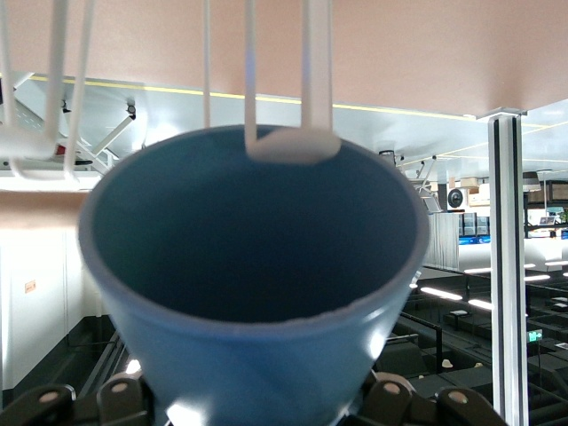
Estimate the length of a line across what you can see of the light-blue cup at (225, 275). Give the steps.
True span ≈ 7.2 cm
Endpoints: (92, 275), (413, 275)
Span in pixels = 413 - 92 = 321 px
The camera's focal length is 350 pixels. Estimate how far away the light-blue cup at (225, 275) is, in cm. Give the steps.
Depth = focal length * true span / span in pixels = 350 * 7.2 / 321 = 7.9 cm
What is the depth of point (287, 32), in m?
0.323
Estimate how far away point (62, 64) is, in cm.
27.7
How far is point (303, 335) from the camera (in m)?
0.071
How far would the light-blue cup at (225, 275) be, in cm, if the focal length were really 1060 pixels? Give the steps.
Depth = focal length * true span / span in pixels = 1060 * 7.2 / 321 = 23.8 cm
